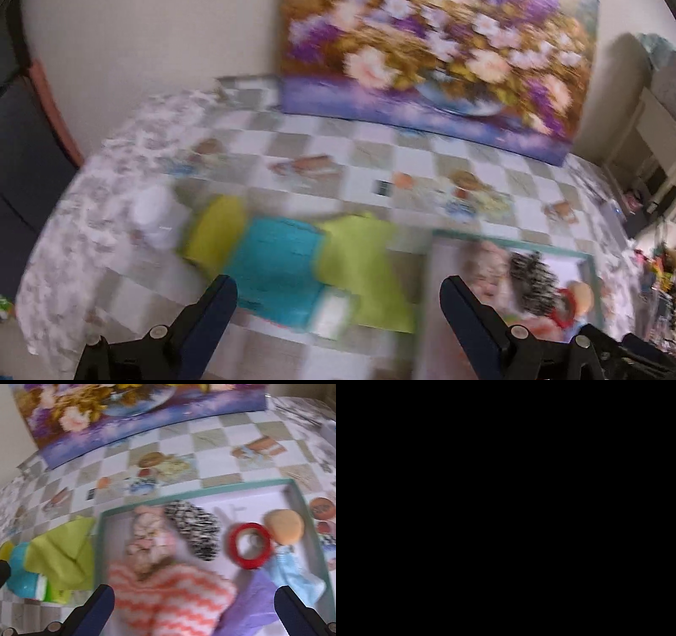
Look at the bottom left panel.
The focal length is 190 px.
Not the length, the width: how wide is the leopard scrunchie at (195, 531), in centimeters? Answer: 4.4 centimeters
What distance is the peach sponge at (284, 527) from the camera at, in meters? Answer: 0.226 meters
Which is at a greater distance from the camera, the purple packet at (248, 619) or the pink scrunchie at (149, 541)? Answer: The pink scrunchie
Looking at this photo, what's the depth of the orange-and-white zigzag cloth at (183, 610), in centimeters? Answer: 16.6 centimeters
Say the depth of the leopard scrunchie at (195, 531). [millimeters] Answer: 204 millimeters
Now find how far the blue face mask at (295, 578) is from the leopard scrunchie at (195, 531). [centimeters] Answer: 12.7 centimeters
